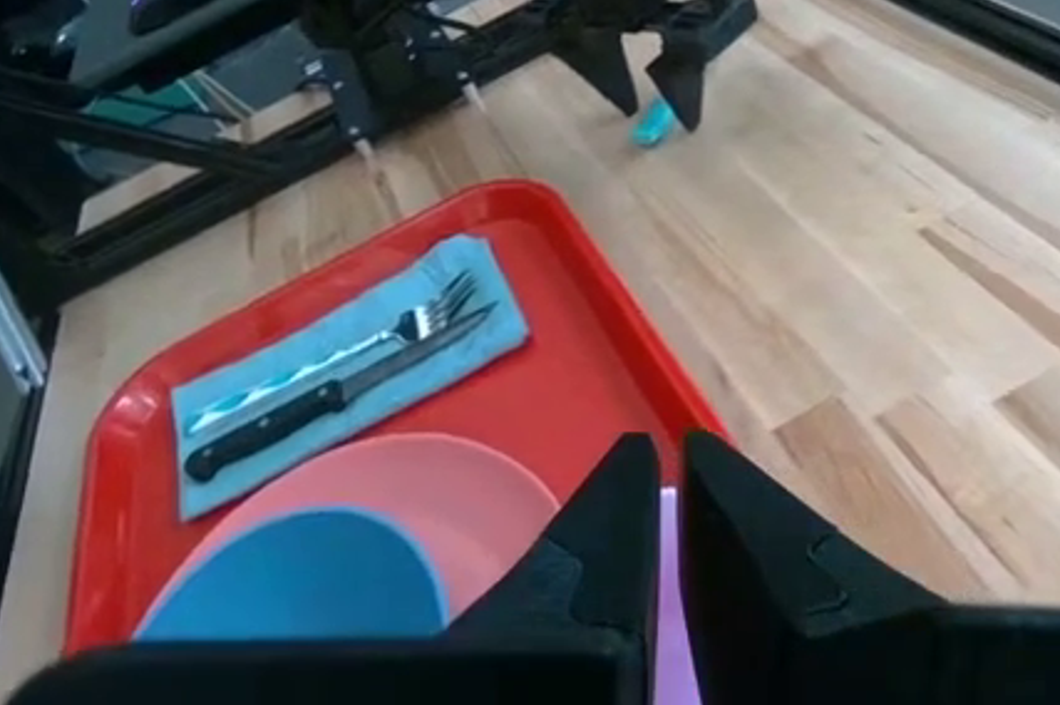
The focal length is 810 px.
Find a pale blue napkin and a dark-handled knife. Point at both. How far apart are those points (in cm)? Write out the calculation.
Pale blue napkin: pixel (366, 314), depth ≈ 54.5 cm
Dark-handled knife: pixel (328, 398), depth ≈ 49.3 cm
Gap in the image plane ≈ 5.3 cm
Depth gap = 54.5 - 49.3 = 5.2 cm
Distance = √(gap in the image plane² + depth gap²) = √(5.3² + 5.2²) = 7.4 cm
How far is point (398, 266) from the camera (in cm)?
57.8
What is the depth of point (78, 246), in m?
0.732
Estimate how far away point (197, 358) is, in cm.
57.1
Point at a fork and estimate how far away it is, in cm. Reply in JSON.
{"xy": [423, 321], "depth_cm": 51.8}
